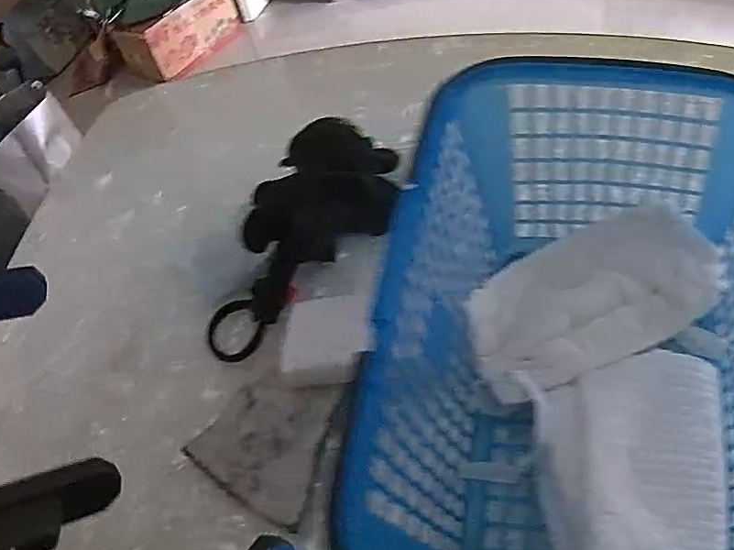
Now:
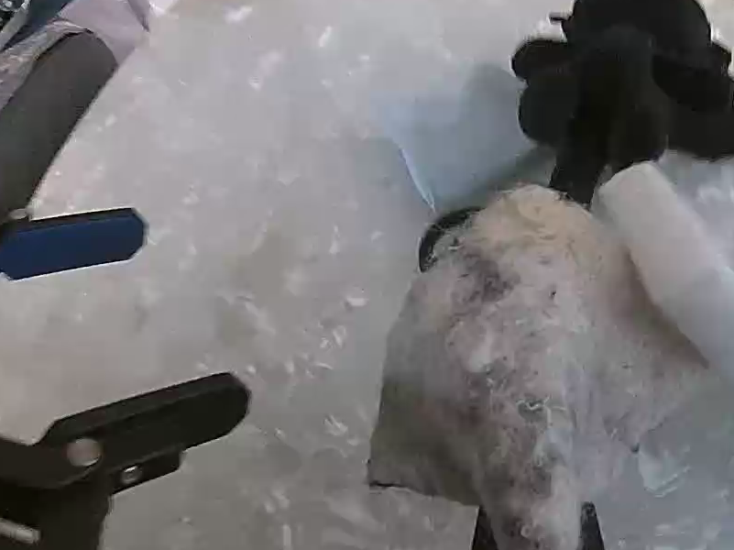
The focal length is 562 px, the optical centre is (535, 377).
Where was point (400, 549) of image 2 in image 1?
[218, 496]
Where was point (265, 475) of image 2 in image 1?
[147, 470]
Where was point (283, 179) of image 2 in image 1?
[148, 297]
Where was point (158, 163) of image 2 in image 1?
[73, 296]
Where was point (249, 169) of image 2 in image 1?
[129, 293]
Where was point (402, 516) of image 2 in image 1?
[218, 477]
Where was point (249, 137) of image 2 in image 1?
[127, 272]
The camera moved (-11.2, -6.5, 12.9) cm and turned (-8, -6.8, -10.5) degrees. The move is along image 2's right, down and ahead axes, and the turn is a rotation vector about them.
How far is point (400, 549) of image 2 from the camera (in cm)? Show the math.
Same point in image 1: (218, 496)
Lens distortion: too large to triangulate
Depth ≈ 19.0 cm
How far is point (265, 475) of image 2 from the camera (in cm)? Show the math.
Same point in image 1: (147, 470)
Lens distortion: too large to triangulate
Depth ≈ 20.1 cm
